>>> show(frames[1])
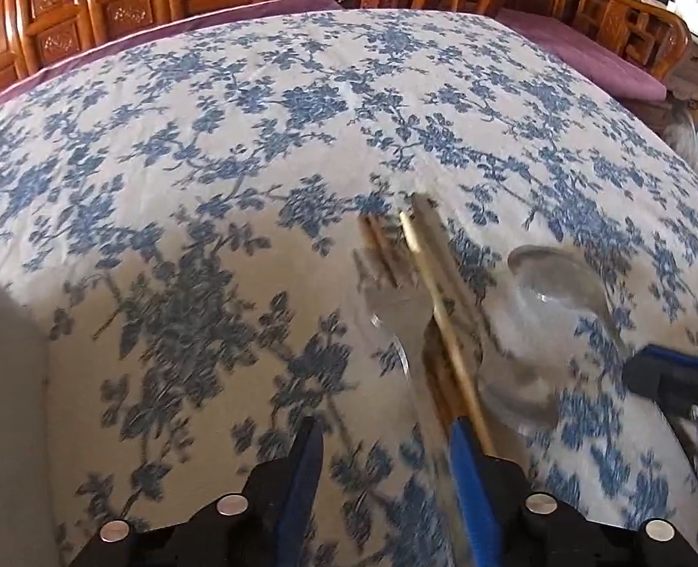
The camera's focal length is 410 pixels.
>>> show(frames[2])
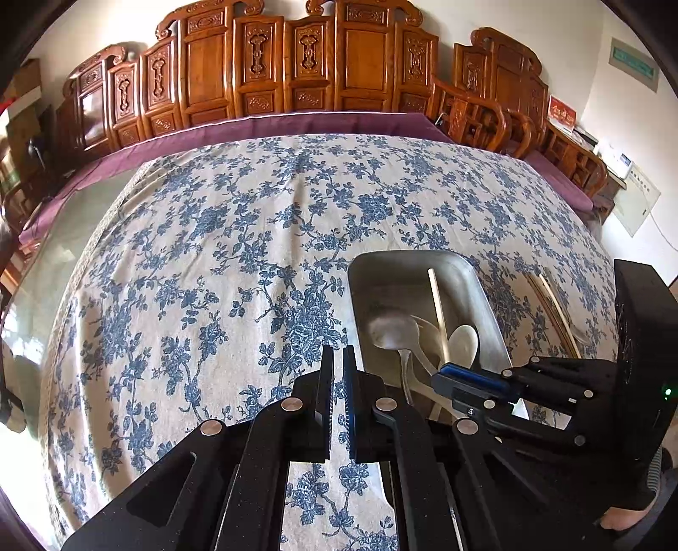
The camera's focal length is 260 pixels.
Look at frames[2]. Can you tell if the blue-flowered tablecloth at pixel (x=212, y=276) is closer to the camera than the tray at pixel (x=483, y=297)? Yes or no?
no
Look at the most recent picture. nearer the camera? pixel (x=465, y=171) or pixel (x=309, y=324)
pixel (x=309, y=324)
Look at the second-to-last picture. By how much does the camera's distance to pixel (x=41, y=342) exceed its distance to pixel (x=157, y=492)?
32 millimeters
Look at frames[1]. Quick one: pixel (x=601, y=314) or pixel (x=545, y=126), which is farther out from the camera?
pixel (x=545, y=126)
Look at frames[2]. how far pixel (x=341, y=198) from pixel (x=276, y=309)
198 millimeters
